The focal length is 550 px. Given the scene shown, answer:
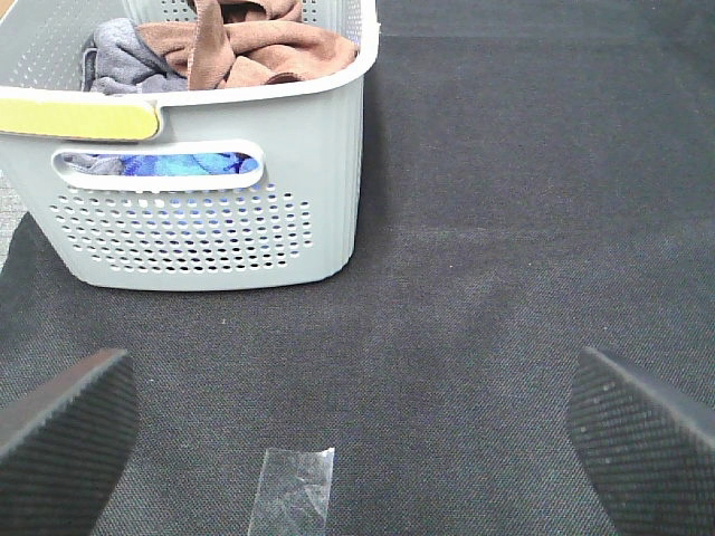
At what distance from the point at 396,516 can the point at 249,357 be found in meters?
0.146

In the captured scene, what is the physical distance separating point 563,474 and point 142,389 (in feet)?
0.928

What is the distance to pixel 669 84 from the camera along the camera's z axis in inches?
24.74

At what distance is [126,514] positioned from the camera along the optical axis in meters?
0.332

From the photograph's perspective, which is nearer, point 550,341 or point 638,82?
point 550,341

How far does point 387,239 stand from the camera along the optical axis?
47.5 centimetres

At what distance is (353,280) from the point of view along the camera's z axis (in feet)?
1.463

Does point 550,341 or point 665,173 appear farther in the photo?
point 665,173

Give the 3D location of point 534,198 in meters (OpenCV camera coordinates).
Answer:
(0.165, -0.042, 0.509)

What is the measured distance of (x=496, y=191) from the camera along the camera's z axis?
514 mm

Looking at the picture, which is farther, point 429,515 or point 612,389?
point 429,515

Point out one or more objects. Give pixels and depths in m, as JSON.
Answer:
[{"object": "black worktop", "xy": [525, 200], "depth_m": 0.507}, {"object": "basket", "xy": [211, 222], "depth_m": 0.370}, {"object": "towel", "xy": [278, 46], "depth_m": 0.512}, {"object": "tape strip", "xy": [292, 491], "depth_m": 0.340}, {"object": "blue cloth", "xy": [178, 164], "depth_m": 0.403}, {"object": "grey cloth", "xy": [117, 57], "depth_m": 0.495}]

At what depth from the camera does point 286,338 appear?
0.411 meters

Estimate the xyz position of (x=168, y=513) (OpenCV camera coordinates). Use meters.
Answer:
(-0.112, 0.161, 0.333)

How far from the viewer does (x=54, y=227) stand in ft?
1.239

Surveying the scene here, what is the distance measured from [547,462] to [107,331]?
1.054ft

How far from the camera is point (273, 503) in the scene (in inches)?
13.23

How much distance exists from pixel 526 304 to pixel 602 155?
20.8 cm
